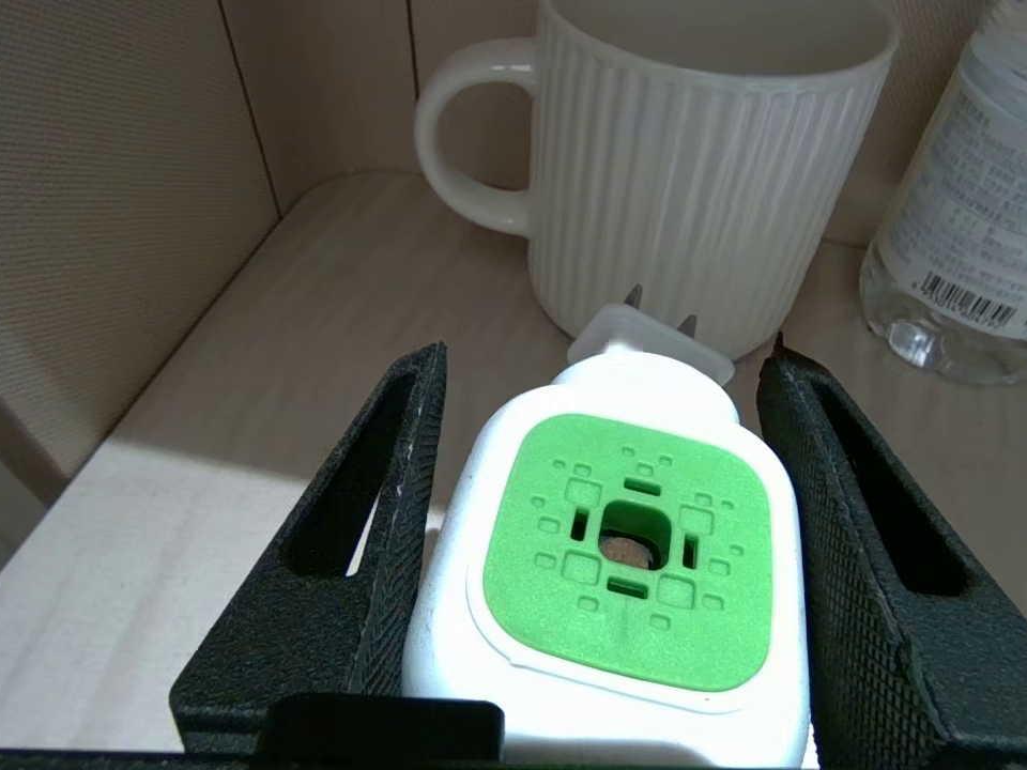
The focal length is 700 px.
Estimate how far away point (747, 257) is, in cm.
19.8
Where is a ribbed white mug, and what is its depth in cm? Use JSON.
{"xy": [700, 172], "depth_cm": 17.7}
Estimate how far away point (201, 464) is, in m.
0.196
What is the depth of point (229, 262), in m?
0.243
